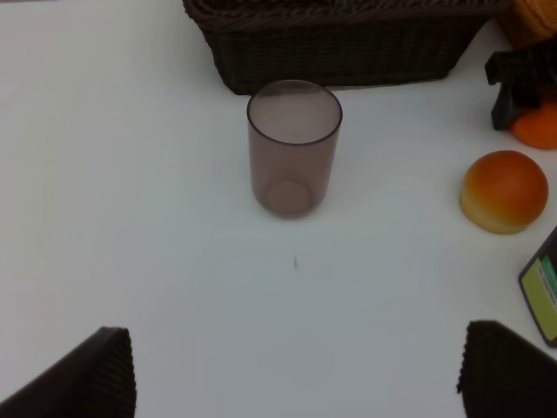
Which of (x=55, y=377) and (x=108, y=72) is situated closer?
(x=55, y=377)

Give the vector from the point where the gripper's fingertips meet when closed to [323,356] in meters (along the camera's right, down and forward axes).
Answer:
(0.024, 0.068, 0.239)

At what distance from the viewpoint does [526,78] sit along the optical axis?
1.464 ft

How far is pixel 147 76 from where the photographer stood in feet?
1.749

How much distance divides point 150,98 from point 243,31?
12.4cm

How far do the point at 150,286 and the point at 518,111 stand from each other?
0.349 metres

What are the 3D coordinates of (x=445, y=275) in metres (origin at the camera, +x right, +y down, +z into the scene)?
(0.125, 0.048, 0.409)

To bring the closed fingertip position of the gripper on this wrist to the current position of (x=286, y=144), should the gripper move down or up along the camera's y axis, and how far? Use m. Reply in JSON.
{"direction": "up", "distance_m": 0.076}

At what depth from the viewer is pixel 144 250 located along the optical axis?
410 millimetres

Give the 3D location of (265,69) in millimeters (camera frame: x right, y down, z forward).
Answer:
(-16, -134, 494)

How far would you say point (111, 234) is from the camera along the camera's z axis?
41.8 centimetres

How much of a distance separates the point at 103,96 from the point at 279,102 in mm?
213

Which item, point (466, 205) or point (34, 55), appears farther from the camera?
point (34, 55)

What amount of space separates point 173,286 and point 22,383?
0.114m

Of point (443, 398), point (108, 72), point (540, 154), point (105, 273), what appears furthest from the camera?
point (108, 72)

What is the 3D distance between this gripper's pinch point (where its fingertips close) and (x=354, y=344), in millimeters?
258

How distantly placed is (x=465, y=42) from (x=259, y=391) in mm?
365

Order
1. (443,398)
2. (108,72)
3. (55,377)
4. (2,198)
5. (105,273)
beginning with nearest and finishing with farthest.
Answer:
(55,377) < (443,398) < (105,273) < (2,198) < (108,72)

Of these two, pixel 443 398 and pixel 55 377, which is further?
pixel 443 398

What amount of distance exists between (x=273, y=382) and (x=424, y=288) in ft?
0.443

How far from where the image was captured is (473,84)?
0.548 meters

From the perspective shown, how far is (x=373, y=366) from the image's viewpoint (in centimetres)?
36.1

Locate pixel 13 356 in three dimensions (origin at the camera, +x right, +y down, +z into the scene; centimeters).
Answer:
(-17.9, 9.5, 35.3)

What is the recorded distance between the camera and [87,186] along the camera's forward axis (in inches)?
17.53

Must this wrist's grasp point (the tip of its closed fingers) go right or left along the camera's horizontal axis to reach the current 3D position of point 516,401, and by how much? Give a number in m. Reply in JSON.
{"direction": "right", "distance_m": 0.039}

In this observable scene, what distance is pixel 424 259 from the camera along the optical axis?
41.7cm

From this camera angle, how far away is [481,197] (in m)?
0.416
